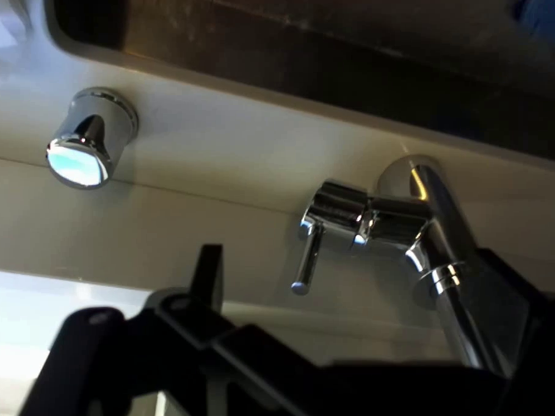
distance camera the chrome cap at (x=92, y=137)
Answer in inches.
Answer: 10.9 in
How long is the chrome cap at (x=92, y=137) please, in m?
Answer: 0.072 m
